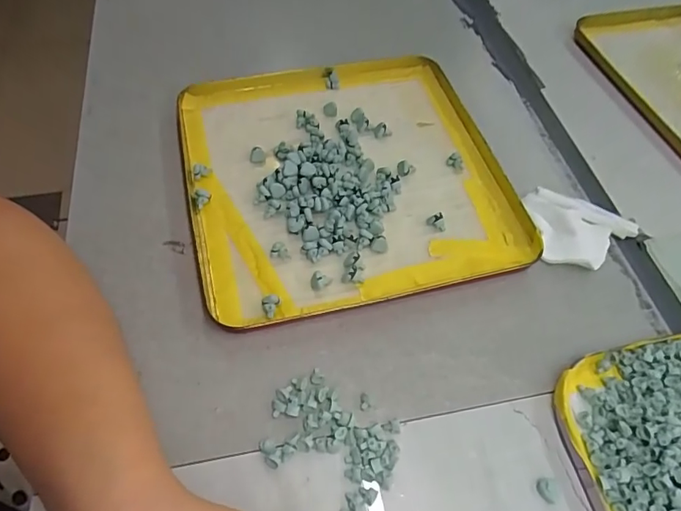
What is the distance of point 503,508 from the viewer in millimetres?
267

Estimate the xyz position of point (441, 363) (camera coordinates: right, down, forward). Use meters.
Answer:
(0.065, 0.069, 0.310)

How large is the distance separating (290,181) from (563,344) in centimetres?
22.5

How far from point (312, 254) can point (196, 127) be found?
0.194 m

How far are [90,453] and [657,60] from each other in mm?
602

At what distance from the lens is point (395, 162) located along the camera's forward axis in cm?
40.5

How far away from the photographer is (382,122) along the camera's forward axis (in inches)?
16.46

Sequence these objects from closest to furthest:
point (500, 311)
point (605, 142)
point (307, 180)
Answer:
point (500, 311), point (307, 180), point (605, 142)

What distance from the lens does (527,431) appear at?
0.288 metres

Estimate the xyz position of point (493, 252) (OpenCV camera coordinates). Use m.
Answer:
(0.111, -0.002, 0.355)

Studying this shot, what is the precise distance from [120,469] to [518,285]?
0.271m

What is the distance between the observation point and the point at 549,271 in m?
0.352

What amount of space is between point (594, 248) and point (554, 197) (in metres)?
0.051

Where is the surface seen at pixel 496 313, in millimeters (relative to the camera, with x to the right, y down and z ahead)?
(106, 40, 332)

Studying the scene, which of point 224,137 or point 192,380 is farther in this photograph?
point 224,137

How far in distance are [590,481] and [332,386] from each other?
0.495 feet

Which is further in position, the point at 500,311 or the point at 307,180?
the point at 307,180

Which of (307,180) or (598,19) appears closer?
(307,180)

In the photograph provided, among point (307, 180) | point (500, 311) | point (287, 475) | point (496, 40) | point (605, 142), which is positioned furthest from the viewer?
point (496, 40)

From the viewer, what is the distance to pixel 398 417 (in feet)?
0.938

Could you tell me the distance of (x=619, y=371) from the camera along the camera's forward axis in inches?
12.02

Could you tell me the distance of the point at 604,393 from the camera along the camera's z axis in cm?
29.6

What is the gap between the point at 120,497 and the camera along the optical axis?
182mm
